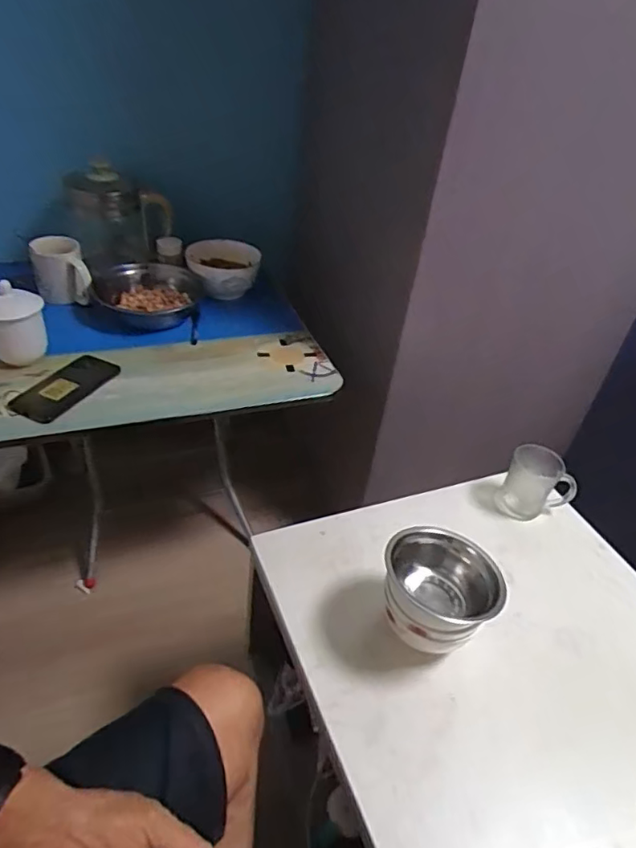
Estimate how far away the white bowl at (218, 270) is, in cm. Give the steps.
Opposite edges: (185, 259), (261, 259)
Physical size parallel to the image plane ≈ 14.8 cm
Size in the image = 261 - 185 = 76 px
Focal length ≈ 560 px
Distance from the camera = focal length * physical size / size in the image = 560 * 14.8 / 76 = 109.1 cm
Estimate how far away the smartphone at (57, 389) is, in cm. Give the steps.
Opposite edges: (22, 416), (110, 362)
Physical size parallel to the image plane ≈ 15.3 cm
Size in the image = sqrt((110 - 22)^2 + (416 - 362)^2) = 103 px
Distance from the camera = focal length * physical size / size in the image = 560 * 15.3 / 103 = 83.2 cm
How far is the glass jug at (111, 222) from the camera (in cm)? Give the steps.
Opposite edges: (103, 159), (103, 270)
Physical size parallel to the image plane ≈ 20.6 cm
Size in the image = 270 - 159 = 111 px
Distance from the camera = focal length * physical size / size in the image = 560 * 20.6 / 111 = 103.9 cm
